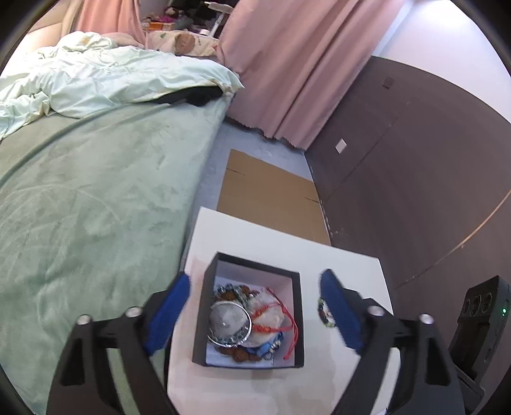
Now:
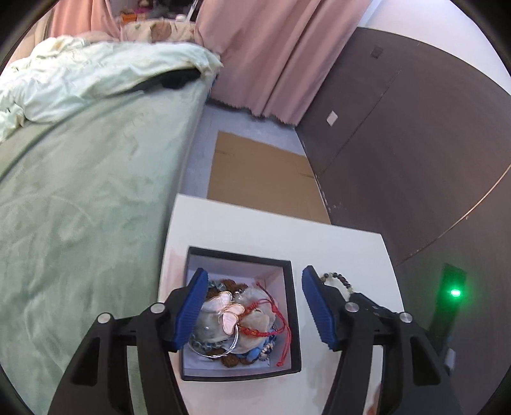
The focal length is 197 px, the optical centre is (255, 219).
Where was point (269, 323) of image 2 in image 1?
[279, 321]
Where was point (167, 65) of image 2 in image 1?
[193, 81]
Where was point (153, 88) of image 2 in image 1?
[178, 101]
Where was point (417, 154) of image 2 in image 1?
[419, 184]
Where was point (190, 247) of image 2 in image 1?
[218, 253]
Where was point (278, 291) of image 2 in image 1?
[286, 298]
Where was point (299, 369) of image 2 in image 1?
[302, 365]
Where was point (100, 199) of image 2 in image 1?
[128, 200]
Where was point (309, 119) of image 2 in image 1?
[319, 145]
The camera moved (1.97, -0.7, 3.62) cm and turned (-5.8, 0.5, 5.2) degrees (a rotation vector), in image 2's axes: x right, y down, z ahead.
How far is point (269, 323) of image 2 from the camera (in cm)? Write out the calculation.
Same point in image 1: (279, 321)
Lens distortion: too large to triangulate
Depth by eye ≈ 15.9 cm
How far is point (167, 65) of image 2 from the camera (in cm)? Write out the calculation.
Same point in image 1: (193, 81)
Lens distortion: too large to triangulate
Depth by eye ≈ 40.8 cm
